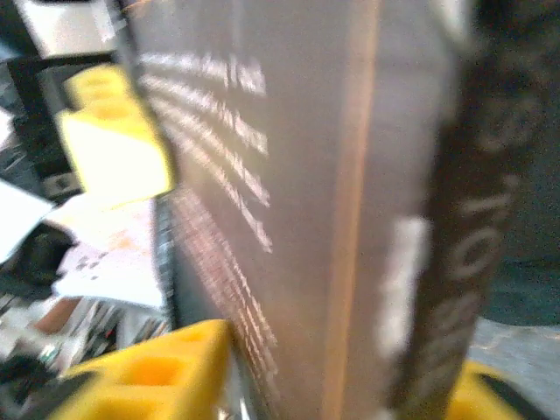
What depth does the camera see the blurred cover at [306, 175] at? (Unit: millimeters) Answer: Around 52 mm.
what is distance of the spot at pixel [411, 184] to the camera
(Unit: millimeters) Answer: That's 40 mm.
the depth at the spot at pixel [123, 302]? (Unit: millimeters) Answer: Somewhere near 467 mm.
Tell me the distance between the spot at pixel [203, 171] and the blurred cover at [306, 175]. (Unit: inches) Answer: Around 1.9 in.
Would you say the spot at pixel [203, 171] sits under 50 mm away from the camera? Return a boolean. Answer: False
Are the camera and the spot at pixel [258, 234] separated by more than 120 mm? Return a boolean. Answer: False
